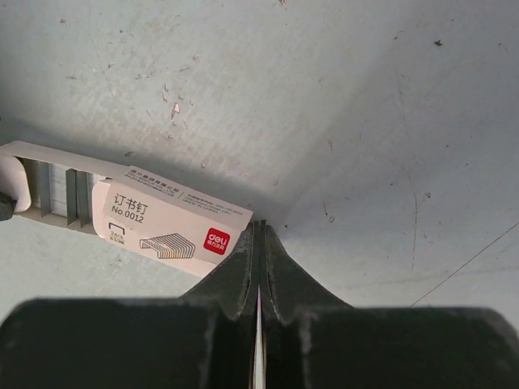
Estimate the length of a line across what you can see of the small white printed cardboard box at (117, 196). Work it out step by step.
Real size: about 3.1 cm
Endpoints: (104, 238), (128, 166)
Size in the image = sqrt((128 - 104)^2 + (238 - 166)^2) = 76 px
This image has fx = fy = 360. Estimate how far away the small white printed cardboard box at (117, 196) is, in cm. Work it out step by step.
Depth = focal length * real size / size in the image = 360 * 3.1 / 76 = 14.7 cm
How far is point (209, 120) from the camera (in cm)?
13.5
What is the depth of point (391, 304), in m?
0.157
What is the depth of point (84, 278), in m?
0.181
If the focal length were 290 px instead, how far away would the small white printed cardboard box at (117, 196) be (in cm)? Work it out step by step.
Depth = focal length * real size / size in the image = 290 * 3.1 / 76 = 11.8 cm
